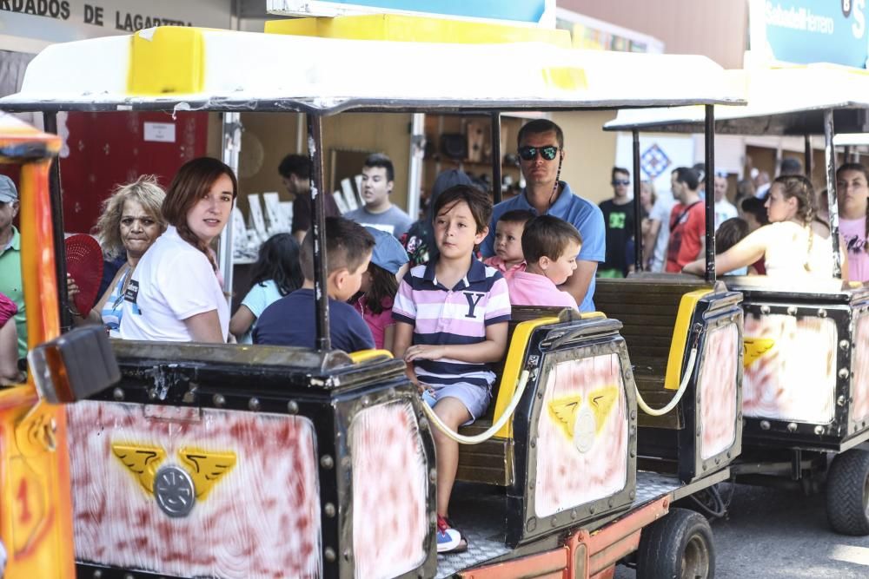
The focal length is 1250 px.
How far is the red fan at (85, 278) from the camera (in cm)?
496.5
